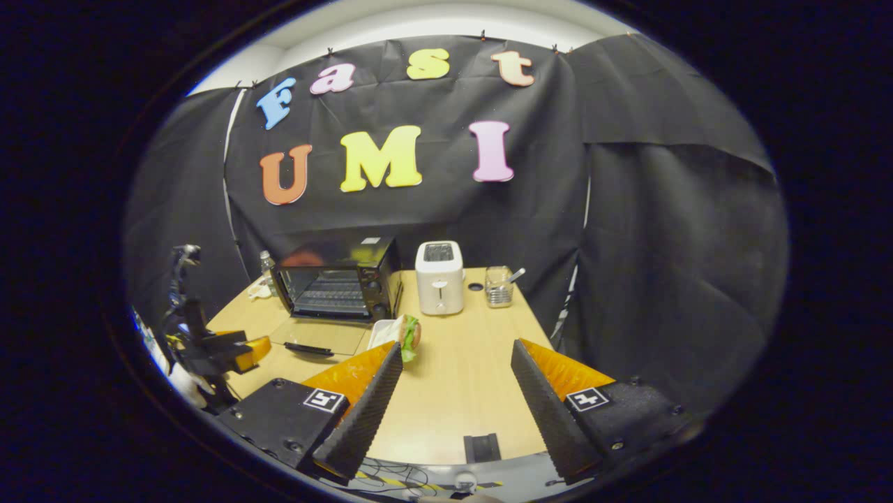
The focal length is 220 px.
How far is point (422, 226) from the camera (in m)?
0.94
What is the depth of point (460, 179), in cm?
86.9
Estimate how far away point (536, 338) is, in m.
0.50
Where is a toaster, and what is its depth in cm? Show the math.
Pixel: (439, 275)
Edges: (417, 280), (465, 275)
Span in pixels = sqrt((465 - 417)^2 + (280 - 275)^2) = 48 px
True span ≈ 12.9 cm
Depth = focal length * true span / span in pixels = 220 * 12.9 / 48 = 59.1 cm
